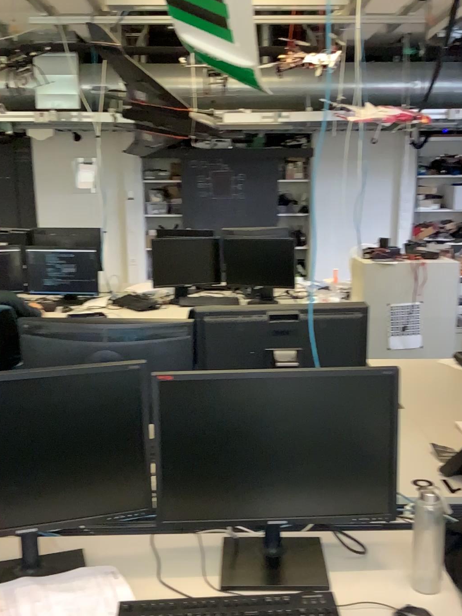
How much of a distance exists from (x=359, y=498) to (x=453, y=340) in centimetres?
318

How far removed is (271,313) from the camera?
223 cm

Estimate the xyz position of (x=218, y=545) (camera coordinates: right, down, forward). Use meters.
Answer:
(-0.03, 0.59, 1.74)

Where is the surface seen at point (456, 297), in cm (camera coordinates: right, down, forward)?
(147, -7, 467)

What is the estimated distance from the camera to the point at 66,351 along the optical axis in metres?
2.26

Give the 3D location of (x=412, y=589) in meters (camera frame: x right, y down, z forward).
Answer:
(0.40, 0.62, 1.55)

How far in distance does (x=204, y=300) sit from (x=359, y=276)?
247 centimetres

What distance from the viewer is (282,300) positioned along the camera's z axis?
2338mm

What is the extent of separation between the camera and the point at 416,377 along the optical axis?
3.20 meters

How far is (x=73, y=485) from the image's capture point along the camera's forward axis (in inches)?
61.4

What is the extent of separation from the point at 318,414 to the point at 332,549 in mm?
380

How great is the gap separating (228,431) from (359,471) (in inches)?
12.4

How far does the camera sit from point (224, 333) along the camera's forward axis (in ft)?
7.27

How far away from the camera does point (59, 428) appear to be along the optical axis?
154 centimetres

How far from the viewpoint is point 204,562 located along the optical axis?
167 cm

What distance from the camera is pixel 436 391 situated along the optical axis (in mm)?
2995
